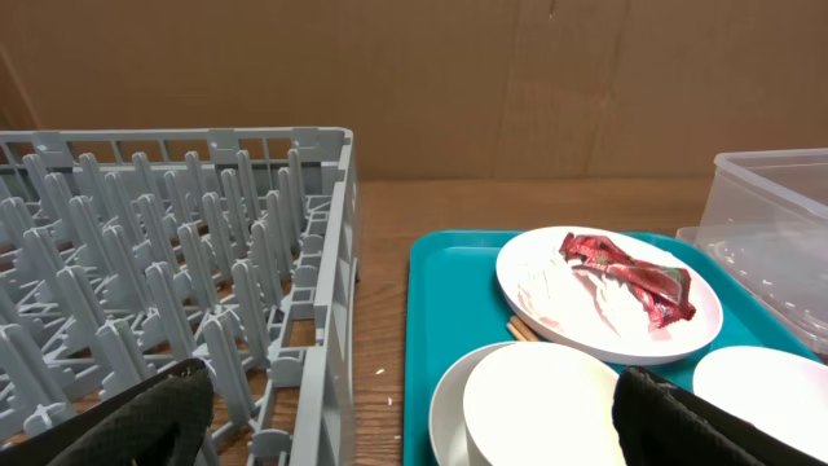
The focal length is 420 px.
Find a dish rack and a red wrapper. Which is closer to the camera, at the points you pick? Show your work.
Dish rack: pixel (110, 241), depth: about 29.7 cm
Red wrapper: pixel (660, 284), depth: about 33.7 cm
Comparison: 29.7 < 33.7
Closer to the camera: dish rack
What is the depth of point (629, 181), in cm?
63.2
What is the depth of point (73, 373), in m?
0.27
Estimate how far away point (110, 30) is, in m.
0.49
